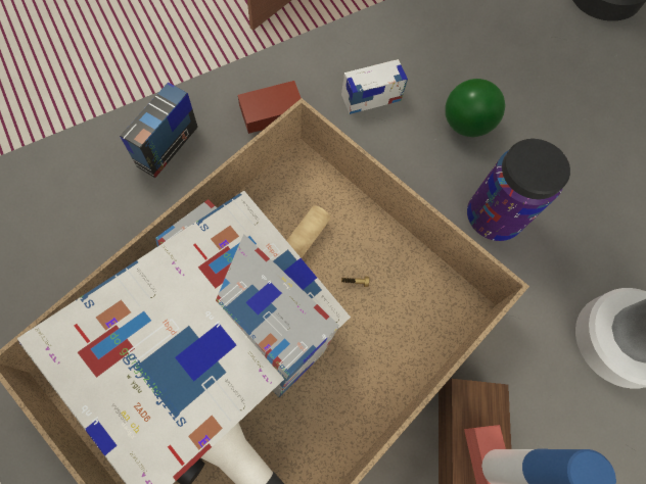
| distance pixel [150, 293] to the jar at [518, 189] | 0.35 m |
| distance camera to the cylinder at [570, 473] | 0.30 m |
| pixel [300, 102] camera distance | 0.57 m |
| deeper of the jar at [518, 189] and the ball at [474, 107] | the ball |
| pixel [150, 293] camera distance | 0.44 m |
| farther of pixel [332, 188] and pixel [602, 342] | pixel [332, 188] |
